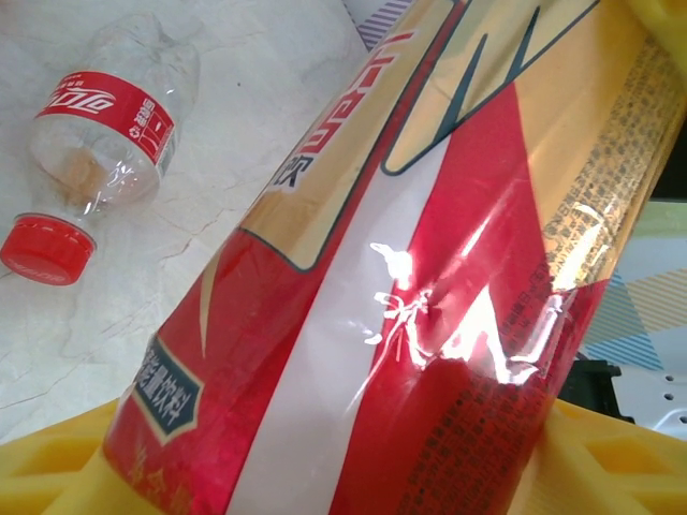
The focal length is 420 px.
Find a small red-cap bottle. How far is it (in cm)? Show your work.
Position in the image: (46, 249)
Opposite edges: (32, 279), (62, 220)
Size in the image = √((62 - 32)² + (279 - 220)²) = 66 px
True size ≈ 2.9 cm
Depth = focal length × true size / size in the image = 420 × 2.9 / 66 = 18.5 cm
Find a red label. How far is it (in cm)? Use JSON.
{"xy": [99, 97], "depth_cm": 18.7}
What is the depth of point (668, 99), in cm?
7.5
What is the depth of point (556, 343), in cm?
6.6
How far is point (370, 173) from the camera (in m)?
0.060
